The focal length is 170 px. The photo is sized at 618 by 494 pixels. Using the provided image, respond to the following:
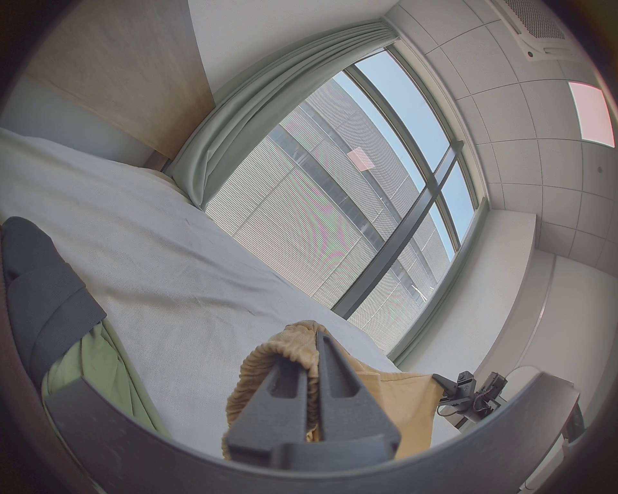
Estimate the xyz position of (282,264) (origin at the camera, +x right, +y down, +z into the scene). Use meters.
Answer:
(-0.185, 0.118, 1.177)

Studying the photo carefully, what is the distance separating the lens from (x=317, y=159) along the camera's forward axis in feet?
3.52

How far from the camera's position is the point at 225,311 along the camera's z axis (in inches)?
12.01

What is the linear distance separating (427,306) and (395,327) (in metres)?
0.46

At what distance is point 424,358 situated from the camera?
4.491 ft

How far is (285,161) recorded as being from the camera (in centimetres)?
100.8

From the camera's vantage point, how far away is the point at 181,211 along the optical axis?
52.1 centimetres

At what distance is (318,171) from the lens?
43.13 inches

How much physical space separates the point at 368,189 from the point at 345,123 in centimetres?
54.9

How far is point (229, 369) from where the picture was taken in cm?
19.3

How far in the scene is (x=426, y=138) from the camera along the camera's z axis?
1.35m

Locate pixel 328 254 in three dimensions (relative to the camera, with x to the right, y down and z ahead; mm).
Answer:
(153, 52, 1258)

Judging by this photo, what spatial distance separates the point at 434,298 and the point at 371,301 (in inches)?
34.79

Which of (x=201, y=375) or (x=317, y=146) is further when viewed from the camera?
(x=317, y=146)

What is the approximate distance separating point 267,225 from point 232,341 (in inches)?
35.29

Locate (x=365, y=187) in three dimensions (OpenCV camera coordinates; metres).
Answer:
(0.452, -0.478, 1.242)

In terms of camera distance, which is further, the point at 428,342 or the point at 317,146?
the point at 428,342

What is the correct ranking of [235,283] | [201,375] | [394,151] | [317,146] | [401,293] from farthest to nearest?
[401,293] → [394,151] → [317,146] → [235,283] → [201,375]

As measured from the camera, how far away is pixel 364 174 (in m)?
1.21

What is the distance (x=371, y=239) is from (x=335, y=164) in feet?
2.22

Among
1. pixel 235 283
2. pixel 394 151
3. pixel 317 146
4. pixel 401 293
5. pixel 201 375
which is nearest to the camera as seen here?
pixel 201 375

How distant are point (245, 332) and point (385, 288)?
140.2cm

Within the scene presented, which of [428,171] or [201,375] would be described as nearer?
[201,375]
